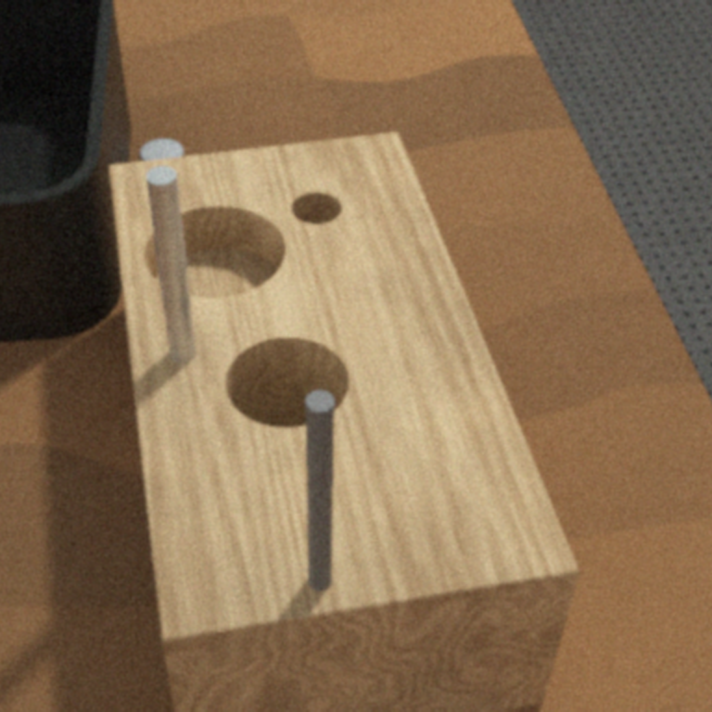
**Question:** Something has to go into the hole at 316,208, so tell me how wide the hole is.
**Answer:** 0.02 metres

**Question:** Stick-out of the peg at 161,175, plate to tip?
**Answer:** 0.07 metres

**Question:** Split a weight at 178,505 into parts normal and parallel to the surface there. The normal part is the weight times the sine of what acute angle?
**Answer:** 90 degrees

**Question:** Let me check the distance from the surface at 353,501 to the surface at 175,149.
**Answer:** 0.28 metres

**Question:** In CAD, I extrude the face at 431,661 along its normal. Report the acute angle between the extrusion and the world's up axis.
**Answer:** 90 degrees

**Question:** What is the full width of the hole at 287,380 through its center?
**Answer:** 0.04 metres

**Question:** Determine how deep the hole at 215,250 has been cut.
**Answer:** 0.02 metres

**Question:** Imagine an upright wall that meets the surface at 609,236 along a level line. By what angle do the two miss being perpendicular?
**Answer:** 0 degrees

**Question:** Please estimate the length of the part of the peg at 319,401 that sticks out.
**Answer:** 0.07 metres

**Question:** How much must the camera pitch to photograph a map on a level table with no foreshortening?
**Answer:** 44 degrees

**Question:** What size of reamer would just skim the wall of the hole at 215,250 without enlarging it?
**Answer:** 0.05 metres

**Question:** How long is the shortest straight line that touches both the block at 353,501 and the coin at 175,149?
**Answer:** 0.09 metres

